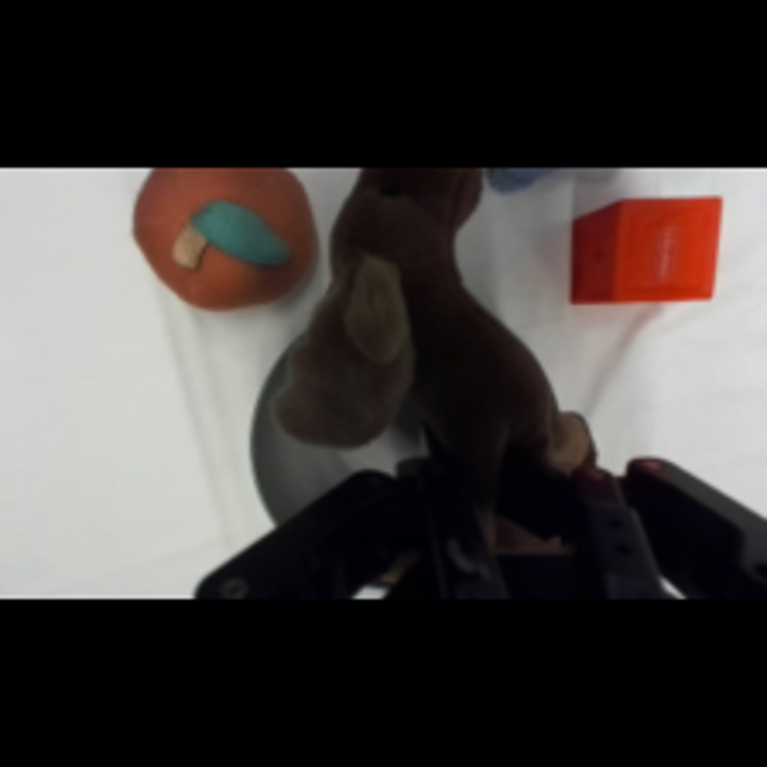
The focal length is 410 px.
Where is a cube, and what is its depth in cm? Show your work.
Pixel: (642, 248)
Edges: (647, 200), (647, 299)
Apparent size = 299 - 200 = 99 px
True size ≈ 5.2 cm
Distance = focal length * true size / apparent size = 410 * 5.2 / 99 = 21.5 cm
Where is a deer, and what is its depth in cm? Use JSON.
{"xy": [429, 344], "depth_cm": 12.3}
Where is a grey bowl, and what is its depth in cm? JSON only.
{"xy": [282, 463], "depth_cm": 25.4}
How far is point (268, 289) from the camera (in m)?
0.23
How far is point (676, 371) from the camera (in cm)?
29.0
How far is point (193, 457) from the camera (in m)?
0.29
